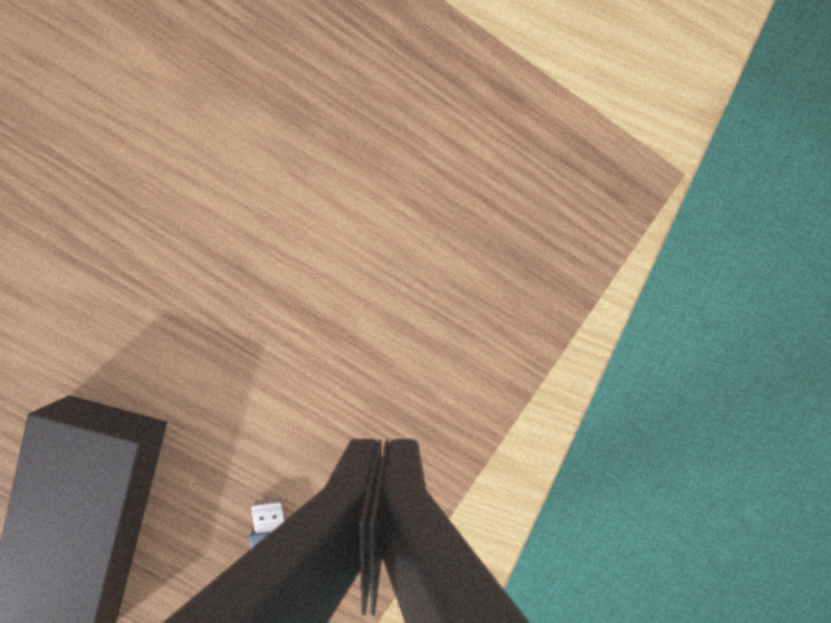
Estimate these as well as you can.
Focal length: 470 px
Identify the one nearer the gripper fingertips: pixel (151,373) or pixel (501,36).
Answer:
pixel (151,373)
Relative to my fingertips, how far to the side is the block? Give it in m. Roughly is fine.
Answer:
left by 0.11 metres
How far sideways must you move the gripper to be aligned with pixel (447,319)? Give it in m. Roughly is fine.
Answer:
right by 0.02 metres
